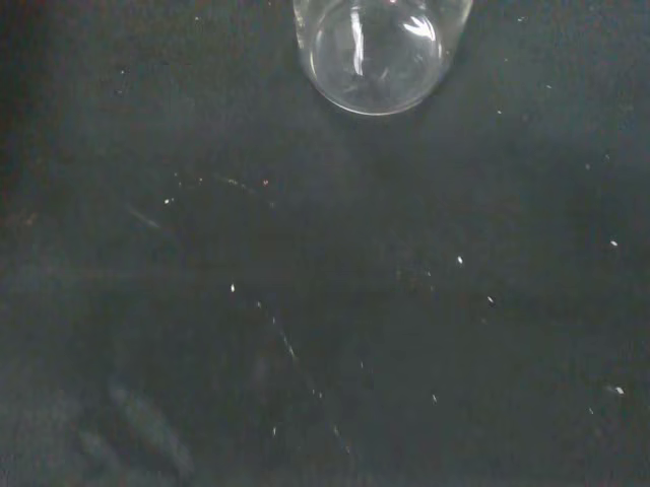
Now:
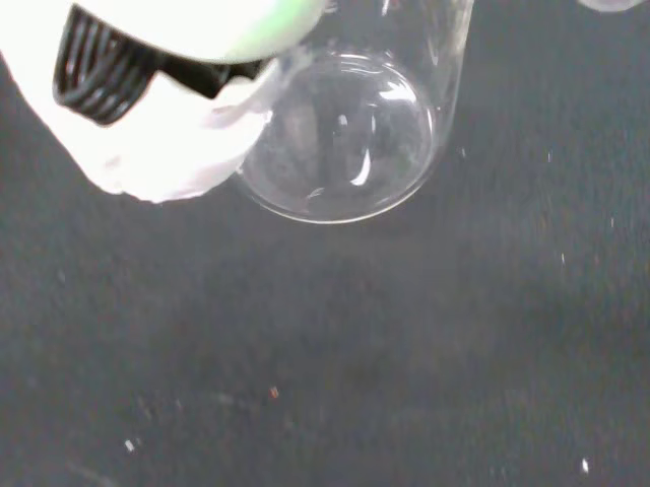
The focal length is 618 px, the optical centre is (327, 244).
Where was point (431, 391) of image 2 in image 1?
[372, 197]
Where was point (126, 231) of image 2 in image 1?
[169, 39]
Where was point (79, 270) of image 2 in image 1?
[134, 68]
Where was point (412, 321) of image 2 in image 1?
[372, 145]
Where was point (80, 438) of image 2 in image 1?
[135, 192]
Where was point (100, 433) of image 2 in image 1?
[148, 191]
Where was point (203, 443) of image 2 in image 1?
[215, 208]
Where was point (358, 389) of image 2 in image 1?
[322, 188]
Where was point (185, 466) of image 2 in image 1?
[202, 220]
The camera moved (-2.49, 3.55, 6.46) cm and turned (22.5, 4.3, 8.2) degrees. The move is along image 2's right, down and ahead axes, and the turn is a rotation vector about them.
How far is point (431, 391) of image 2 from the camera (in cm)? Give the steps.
In image 1: (372, 197)
Lens distortion: small
Corrected for the turn = (372, 197) rotated by (-22.5, -4.3, -8.2) degrees = (337, 443)
Parallax in x = 337 - 431 = -94 px
Pixels from centre = 337 - 327 = 10 px
Depth = (focal length × move right - pixels from centre × move ahead) / parallax = (618 × (-2.49) - 10 × 6.46) / (-94) = (-1538.82 - 64.6) / (-94) = -1603.42 / (-94) = 17.1 cm
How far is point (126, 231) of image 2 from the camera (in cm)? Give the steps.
In image 1: (169, 39)
Lens distortion: small
Corrected for the turn = (169, 39) rotated by (-22.5, -4.3, -8.2) degrees = (116, 314)
Parallax in y = 314 - 231 = 83 px
Pixels from centre = 314 - 244 = 70 px
Depth = (focal length × move down - pixels from centre × move ahead) / parallax = (618 × 3.55 - 70 × 6.46) / 83 = (2193.9 - 452.2) / 83 = 1741.7 / 83 = 21.0 cm
